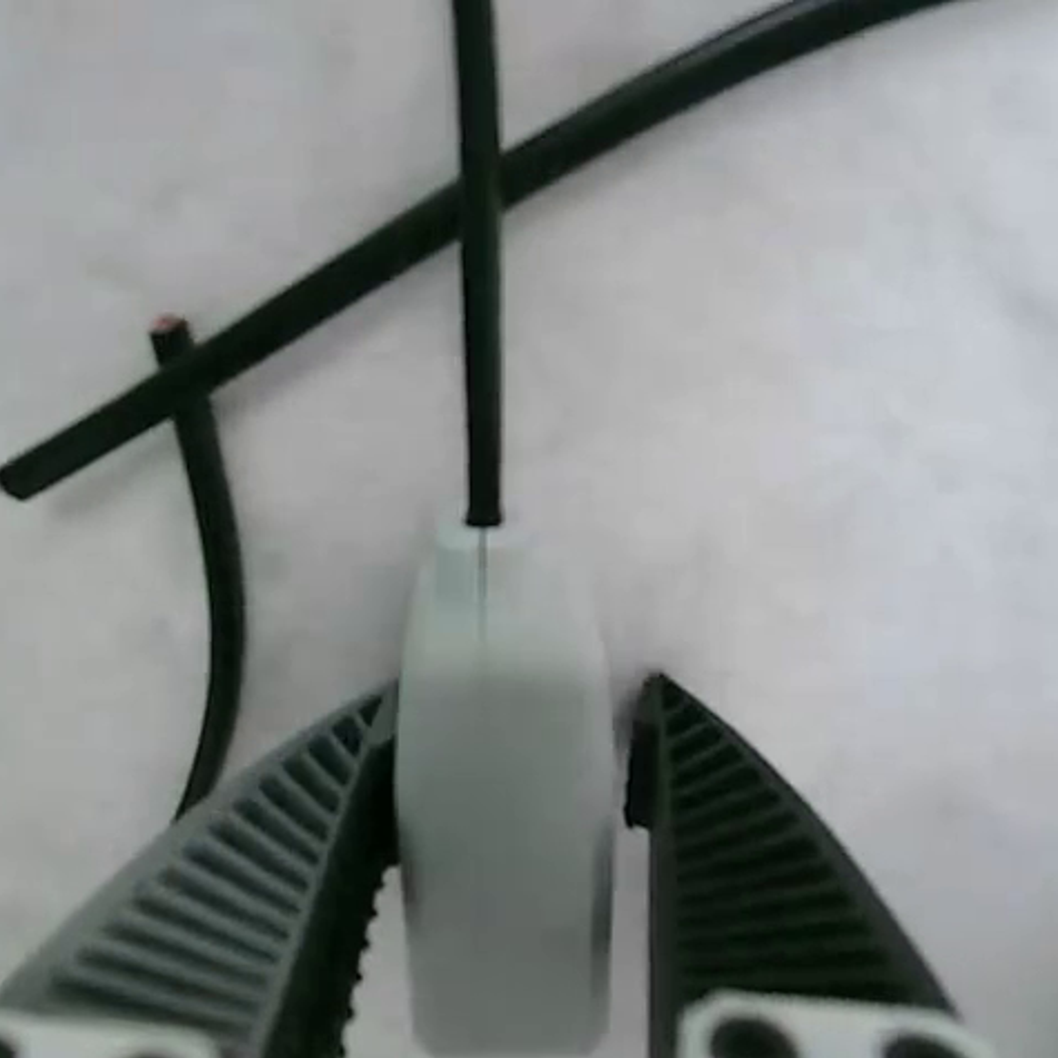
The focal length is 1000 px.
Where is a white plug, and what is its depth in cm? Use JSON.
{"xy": [506, 807], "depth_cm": 10.4}
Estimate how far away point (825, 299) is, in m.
0.10
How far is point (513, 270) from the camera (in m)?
0.10
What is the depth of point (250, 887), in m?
0.09
